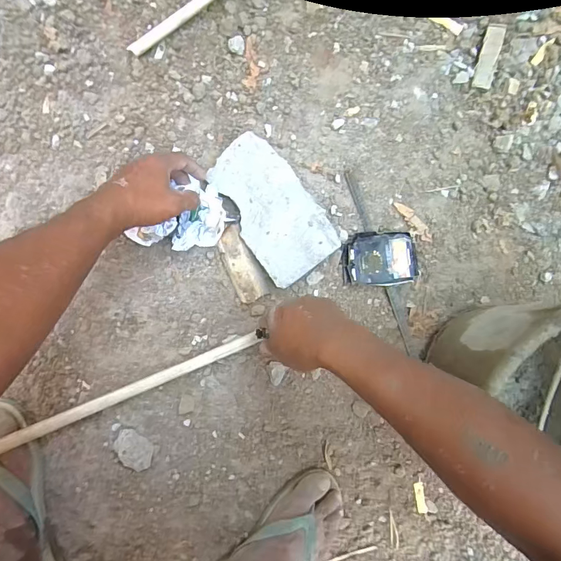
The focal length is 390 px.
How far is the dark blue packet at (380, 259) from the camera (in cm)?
58.9
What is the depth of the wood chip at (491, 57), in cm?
62.0
